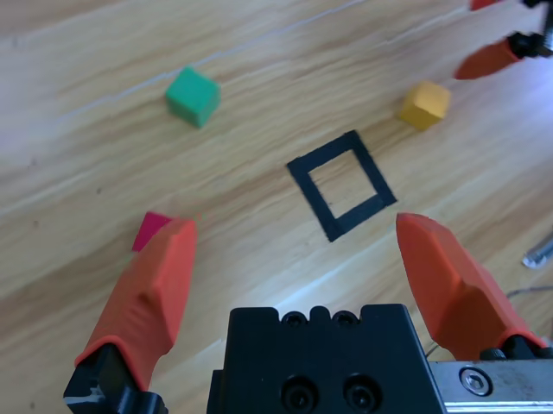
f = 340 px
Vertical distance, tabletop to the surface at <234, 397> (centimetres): 30
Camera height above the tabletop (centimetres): 37
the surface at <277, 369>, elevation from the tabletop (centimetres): 29
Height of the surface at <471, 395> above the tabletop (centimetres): 30
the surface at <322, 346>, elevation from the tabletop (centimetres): 29
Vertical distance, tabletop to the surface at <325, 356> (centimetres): 29
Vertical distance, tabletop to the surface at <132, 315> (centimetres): 27
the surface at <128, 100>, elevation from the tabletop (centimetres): 0
